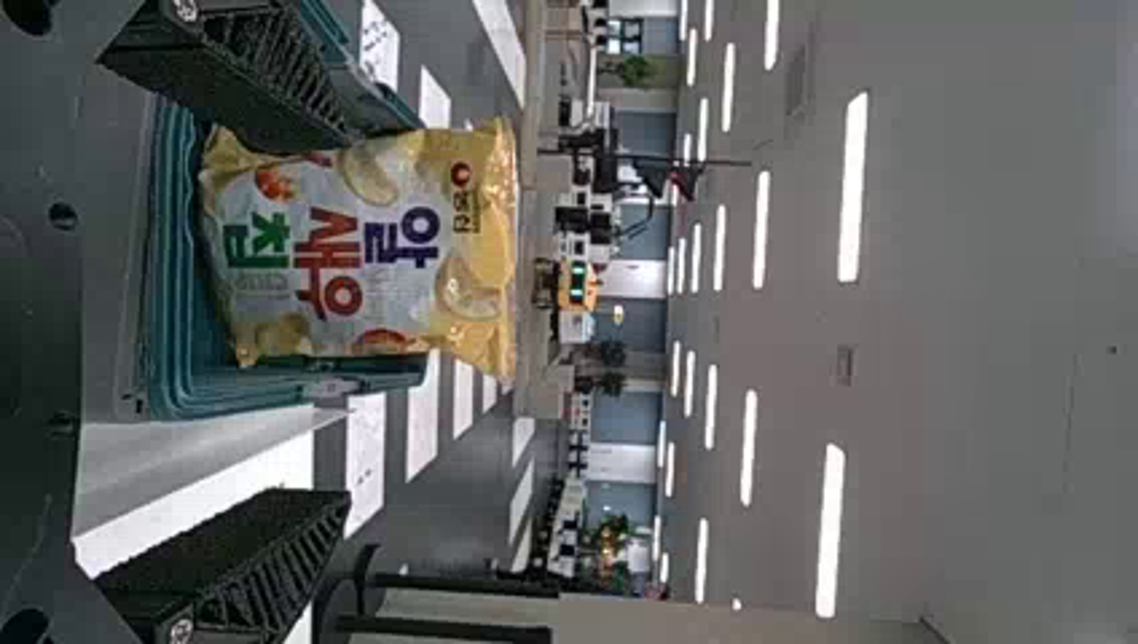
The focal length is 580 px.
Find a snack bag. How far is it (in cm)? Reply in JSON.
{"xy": [358, 234], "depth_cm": 40.2}
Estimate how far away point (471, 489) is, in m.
4.682
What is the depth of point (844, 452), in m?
3.917
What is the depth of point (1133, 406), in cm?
180.4
